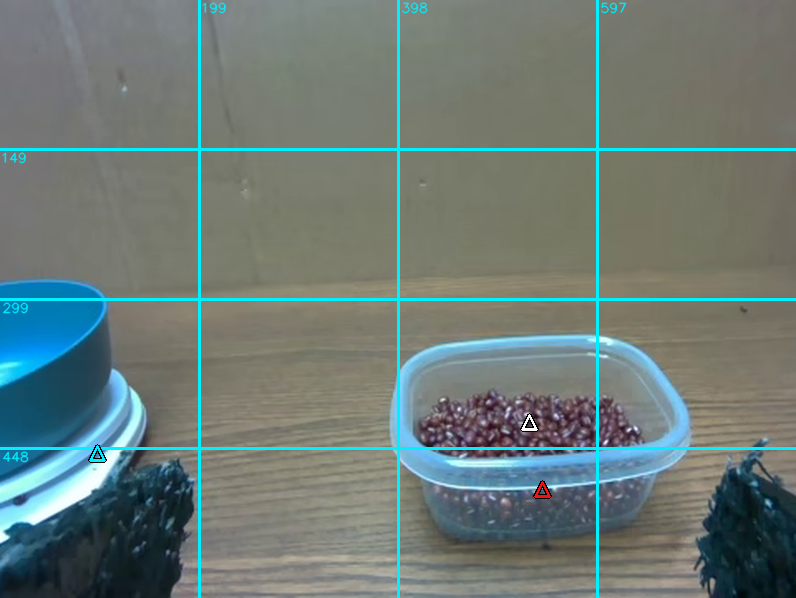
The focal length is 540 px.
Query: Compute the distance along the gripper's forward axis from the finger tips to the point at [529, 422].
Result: about 18.8 cm
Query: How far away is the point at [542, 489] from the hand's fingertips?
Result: about 17.4 cm
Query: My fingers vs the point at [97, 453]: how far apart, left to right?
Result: left by 22.6 cm
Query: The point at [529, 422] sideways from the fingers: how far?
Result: right by 4.3 cm
